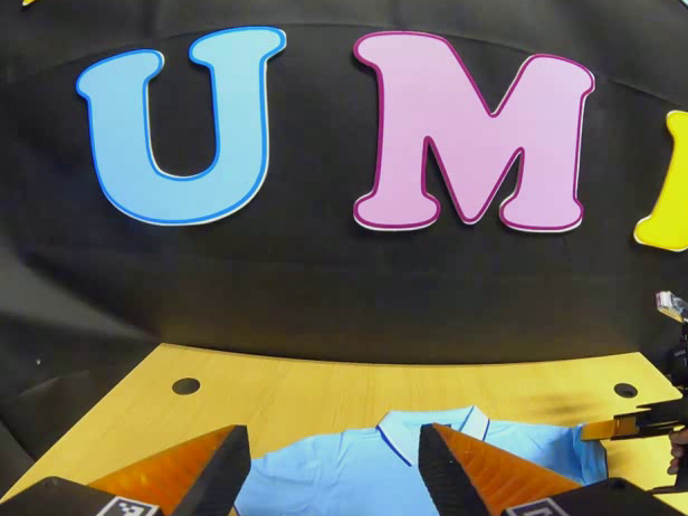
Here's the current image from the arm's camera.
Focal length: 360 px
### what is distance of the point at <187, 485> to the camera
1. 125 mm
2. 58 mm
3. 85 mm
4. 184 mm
3. 85 mm

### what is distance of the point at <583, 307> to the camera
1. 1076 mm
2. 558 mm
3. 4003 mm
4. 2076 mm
2. 558 mm

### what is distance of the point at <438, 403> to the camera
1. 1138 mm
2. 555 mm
2. 555 mm

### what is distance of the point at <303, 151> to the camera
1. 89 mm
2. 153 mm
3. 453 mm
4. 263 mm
3. 453 mm

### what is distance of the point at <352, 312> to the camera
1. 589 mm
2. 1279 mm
1. 589 mm

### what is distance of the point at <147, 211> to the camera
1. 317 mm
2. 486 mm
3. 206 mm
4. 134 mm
2. 486 mm

